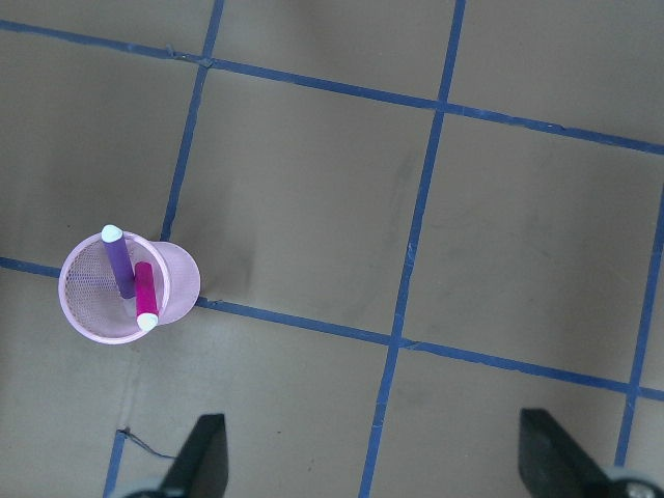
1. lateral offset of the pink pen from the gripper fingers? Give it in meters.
left by 0.172 m
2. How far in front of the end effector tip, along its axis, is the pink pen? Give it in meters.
0.246 m
